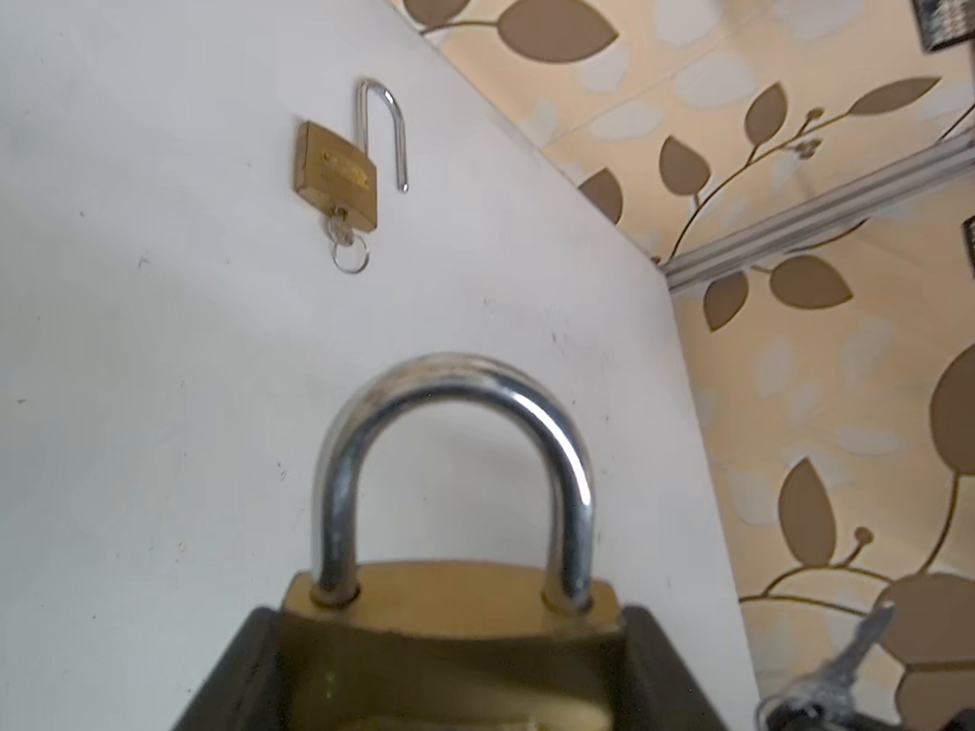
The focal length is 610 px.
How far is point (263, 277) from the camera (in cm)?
31.4
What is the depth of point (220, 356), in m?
0.28
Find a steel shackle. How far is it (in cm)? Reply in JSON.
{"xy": [436, 377], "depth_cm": 7.9}
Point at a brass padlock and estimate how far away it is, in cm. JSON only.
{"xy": [455, 665], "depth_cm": 7.5}
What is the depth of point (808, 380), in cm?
74.4
